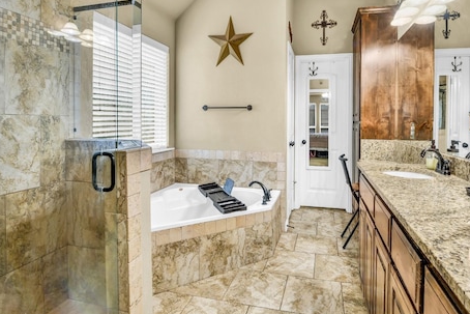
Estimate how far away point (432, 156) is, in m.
2.170
